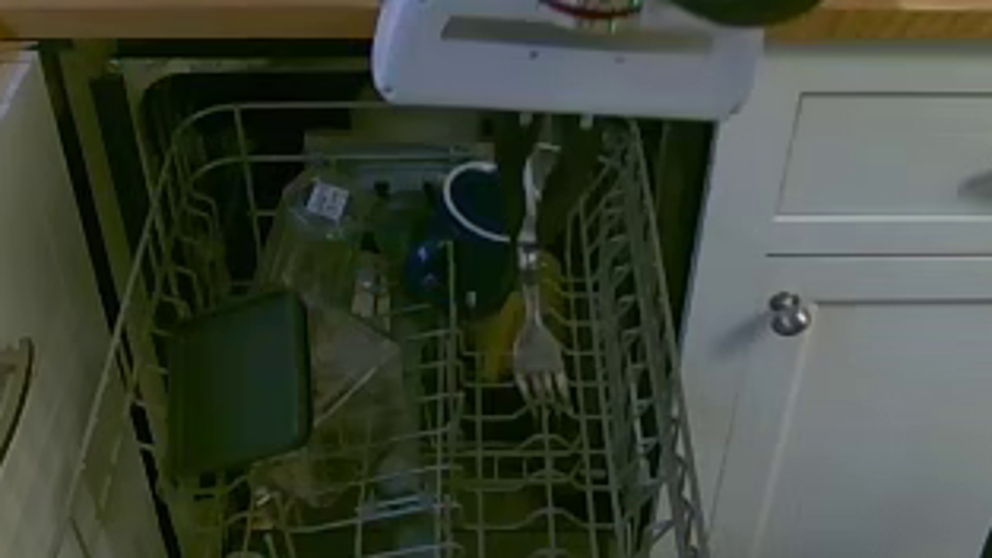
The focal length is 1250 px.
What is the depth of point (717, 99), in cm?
66.3
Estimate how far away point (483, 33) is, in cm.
62.8
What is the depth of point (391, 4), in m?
0.622
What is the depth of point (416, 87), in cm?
63.9
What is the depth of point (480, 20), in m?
0.624
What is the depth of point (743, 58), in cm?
64.3
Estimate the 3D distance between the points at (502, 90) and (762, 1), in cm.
21.0
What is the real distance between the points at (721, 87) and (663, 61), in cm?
3.6
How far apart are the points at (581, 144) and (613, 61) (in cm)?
5.7
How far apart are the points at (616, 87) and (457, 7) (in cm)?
9.8
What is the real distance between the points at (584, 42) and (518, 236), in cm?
13.1
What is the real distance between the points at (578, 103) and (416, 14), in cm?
10.2
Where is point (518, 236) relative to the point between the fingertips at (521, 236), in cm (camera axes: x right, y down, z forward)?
-0.3, -0.1, -1.5
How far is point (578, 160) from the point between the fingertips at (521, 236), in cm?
6.8
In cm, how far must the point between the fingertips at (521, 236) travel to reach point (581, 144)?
7.8
